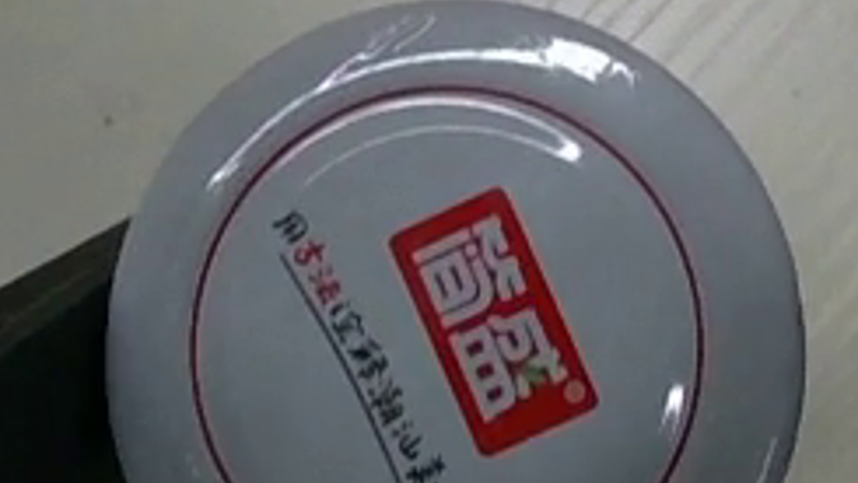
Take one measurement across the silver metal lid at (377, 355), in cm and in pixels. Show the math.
True span ≈ 5.6 cm
Opposite edges: (110, 355), (800, 355)
Span in the image = 800 − 110 = 690 px
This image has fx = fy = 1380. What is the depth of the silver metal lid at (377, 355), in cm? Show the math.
Depth = focal length × true span ÷ span in the image = 1380 × 5.6 ÷ 690 = 11.2 cm
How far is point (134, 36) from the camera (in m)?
0.222
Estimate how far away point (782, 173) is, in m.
0.214
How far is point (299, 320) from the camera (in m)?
0.109
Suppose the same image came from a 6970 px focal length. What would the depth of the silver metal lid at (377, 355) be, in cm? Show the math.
Depth = focal length × true span ÷ span in the image = 6970 × 5.6 ÷ 690 = 56.6 cm
